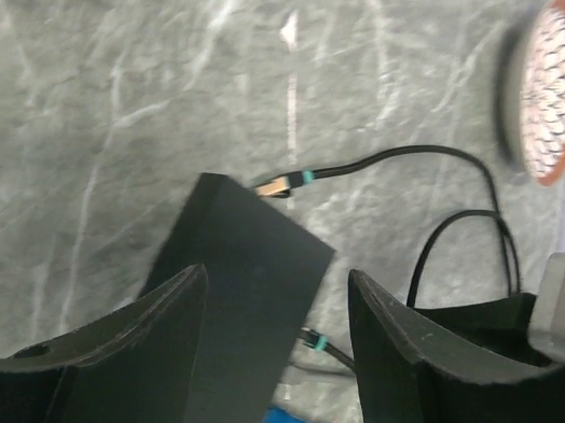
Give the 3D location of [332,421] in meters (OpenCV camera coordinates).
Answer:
(0.041, 0.171, 0.335)

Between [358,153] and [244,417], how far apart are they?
19.6cm

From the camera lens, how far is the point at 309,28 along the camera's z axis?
27.0cm

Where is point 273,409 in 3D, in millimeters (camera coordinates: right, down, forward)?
(-6, 129, 269)

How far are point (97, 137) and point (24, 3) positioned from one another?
0.06 meters

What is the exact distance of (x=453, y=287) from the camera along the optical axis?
443 millimetres

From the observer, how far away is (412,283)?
0.39 meters

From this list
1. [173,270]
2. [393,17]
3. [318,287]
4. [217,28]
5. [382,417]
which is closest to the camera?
[382,417]

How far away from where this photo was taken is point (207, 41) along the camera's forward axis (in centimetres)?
22.6

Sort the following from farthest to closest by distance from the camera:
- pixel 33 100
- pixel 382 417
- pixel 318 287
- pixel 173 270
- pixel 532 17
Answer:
pixel 532 17, pixel 318 287, pixel 173 270, pixel 33 100, pixel 382 417

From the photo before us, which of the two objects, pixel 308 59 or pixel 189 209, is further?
pixel 308 59

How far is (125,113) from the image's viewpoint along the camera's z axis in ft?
0.67

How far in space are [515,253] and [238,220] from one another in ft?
1.49

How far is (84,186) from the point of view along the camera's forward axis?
195 millimetres

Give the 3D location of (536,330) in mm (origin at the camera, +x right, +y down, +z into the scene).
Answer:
(96, 45, 154)

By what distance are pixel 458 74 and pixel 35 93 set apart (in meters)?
0.35

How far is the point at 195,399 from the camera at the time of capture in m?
0.22

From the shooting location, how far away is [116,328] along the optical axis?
89 millimetres

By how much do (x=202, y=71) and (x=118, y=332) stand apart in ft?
0.56

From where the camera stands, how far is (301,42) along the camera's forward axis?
10.52 inches

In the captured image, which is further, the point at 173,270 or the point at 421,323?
the point at 173,270

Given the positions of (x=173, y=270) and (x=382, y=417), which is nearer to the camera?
(x=382, y=417)

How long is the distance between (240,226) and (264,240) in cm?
1.8
